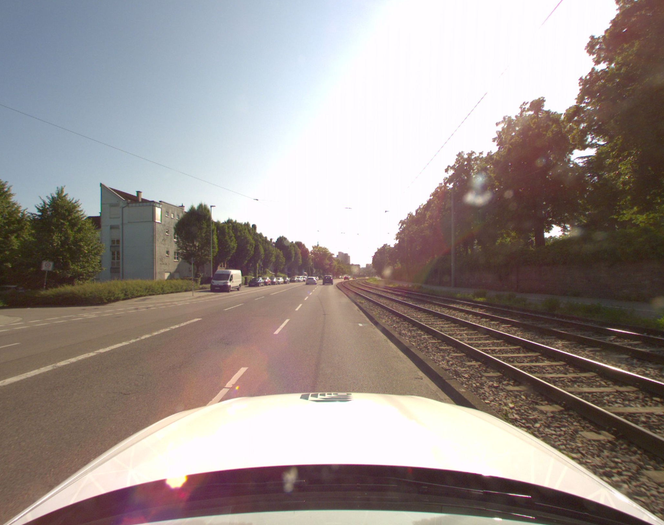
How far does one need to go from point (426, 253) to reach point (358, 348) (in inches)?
2296

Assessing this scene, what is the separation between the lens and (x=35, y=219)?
2304cm

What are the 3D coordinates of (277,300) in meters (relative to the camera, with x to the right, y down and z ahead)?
(-3.50, 2.43, 19.82)

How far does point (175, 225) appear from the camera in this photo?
43081 mm

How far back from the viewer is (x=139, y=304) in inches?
833

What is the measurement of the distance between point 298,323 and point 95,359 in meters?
5.68

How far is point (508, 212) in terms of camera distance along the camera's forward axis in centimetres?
2633

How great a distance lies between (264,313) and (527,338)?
9.33 m

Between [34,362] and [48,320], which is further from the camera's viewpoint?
[48,320]

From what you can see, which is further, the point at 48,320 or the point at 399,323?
the point at 48,320

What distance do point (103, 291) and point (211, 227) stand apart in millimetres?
18911

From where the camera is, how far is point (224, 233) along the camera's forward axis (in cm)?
4340

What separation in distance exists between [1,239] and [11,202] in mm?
4283

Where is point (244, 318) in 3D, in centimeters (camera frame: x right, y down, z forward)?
(-335, 210, 1185)

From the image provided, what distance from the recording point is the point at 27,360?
233 inches

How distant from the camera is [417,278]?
51.4 m

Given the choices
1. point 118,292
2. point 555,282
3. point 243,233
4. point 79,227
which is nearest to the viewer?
point 555,282

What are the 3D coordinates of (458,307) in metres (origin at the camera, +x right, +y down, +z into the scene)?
(6.28, 2.23, 15.87)

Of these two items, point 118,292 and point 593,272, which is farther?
point 118,292

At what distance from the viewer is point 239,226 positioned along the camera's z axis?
53176 millimetres

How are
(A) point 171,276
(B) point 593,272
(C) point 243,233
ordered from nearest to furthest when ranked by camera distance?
1. (B) point 593,272
2. (A) point 171,276
3. (C) point 243,233

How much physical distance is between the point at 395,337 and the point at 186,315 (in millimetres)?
9320

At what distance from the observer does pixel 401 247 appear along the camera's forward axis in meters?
74.3
